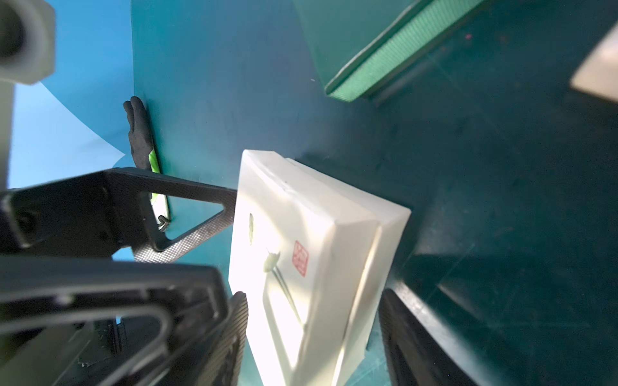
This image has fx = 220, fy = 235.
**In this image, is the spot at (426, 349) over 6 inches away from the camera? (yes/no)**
No.

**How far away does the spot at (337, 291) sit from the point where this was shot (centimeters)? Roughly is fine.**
Approximately 8 centimeters.

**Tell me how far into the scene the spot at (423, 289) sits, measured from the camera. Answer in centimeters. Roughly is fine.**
Approximately 10 centimeters.

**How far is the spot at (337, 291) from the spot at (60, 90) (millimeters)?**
Approximately 622 millimeters.

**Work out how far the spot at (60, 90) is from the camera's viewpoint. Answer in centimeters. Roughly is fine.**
Approximately 41 centimeters.

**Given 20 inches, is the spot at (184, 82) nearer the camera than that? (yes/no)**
Yes.

